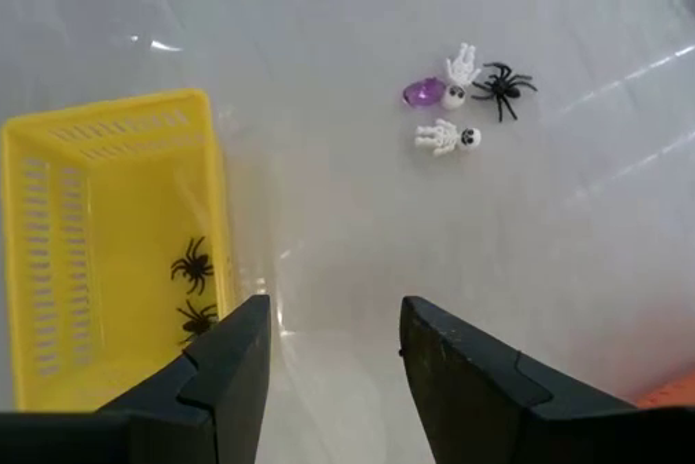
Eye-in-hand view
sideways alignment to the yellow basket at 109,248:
left: 0.131 m
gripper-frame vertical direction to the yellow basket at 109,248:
down
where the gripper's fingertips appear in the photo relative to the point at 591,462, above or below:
above
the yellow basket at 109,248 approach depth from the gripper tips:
0.161 m
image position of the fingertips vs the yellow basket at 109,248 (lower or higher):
lower
